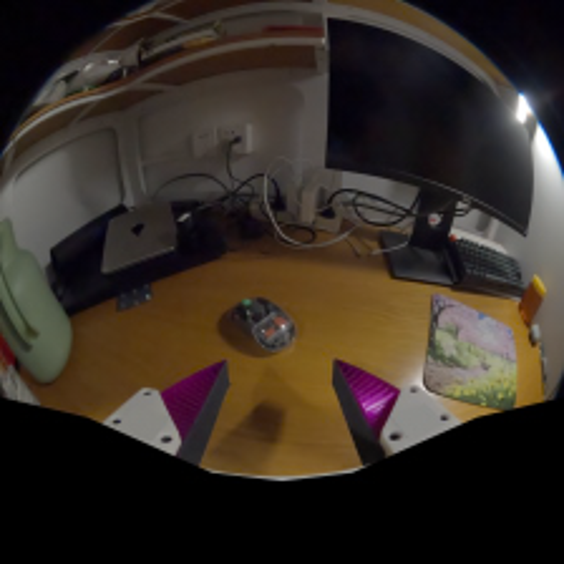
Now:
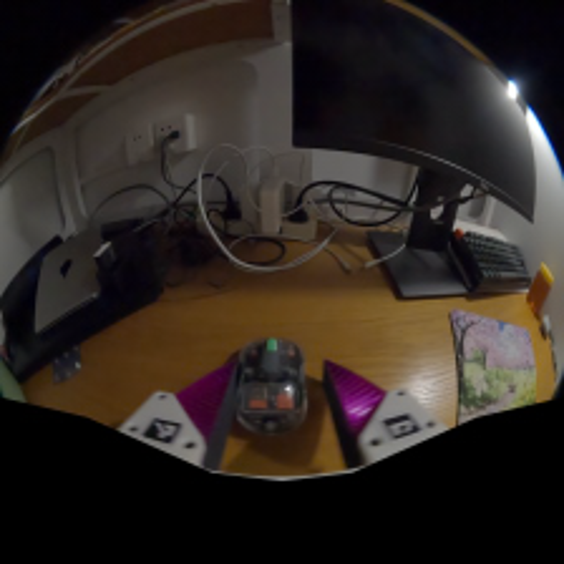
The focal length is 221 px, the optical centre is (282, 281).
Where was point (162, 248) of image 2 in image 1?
[221, 225]
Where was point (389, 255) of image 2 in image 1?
[391, 248]
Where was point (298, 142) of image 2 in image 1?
[329, 163]
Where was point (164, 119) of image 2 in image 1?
[228, 125]
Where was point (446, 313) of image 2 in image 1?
[429, 294]
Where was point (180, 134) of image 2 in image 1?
[241, 139]
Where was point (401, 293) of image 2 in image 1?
[394, 274]
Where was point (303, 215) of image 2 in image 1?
[331, 212]
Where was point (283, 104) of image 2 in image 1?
[323, 124]
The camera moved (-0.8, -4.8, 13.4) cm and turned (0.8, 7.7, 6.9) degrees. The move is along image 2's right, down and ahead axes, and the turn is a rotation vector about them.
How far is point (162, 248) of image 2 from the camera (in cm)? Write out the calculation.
Match in image 1: (221, 225)
Lens distortion: too large to triangulate
Estimated depth ~ 38.4 cm
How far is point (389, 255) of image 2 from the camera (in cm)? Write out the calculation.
Match in image 1: (391, 248)
Lens distortion: too large to triangulate
Estimated depth ~ 34.0 cm
